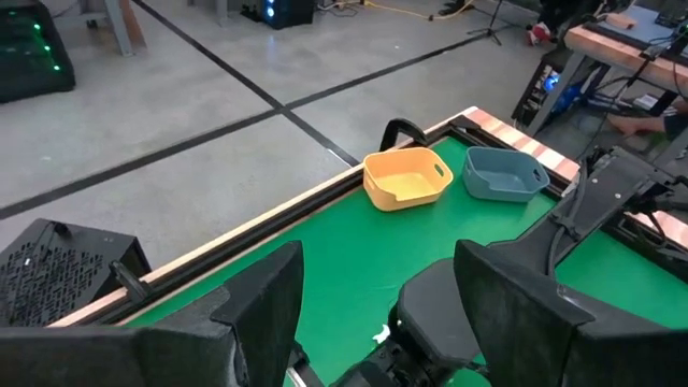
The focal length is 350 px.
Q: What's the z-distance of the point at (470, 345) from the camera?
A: Roughly 23cm from the viewpoint.
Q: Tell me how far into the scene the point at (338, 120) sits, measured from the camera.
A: Approximately 251cm.
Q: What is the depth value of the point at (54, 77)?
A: Estimated at 224cm.
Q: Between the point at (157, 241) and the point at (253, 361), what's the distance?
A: approx 176cm
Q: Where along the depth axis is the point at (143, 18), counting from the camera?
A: The point at (143, 18) sits about 328cm away.
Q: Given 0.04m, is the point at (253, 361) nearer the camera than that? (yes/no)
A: no
